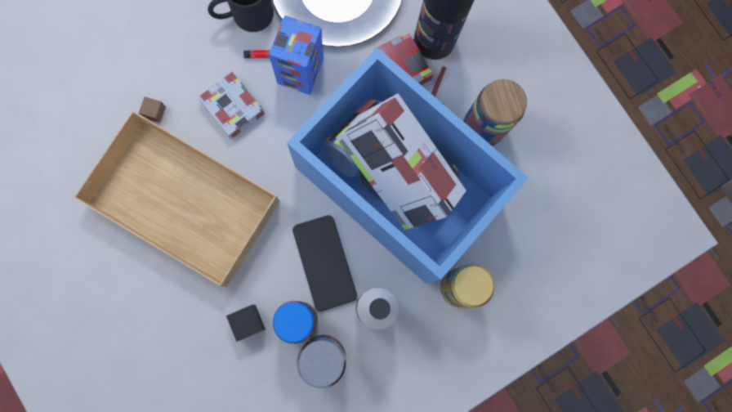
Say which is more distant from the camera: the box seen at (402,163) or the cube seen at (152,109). cube
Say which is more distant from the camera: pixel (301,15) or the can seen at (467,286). pixel (301,15)
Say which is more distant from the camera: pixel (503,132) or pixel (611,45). pixel (611,45)
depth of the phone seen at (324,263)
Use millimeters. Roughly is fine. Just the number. 1079
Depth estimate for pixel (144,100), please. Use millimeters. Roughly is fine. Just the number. 1087
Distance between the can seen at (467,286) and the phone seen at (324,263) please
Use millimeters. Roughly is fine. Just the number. 250
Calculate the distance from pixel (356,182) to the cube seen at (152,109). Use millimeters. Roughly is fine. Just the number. 367
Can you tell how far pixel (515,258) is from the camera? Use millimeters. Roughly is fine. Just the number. 1100
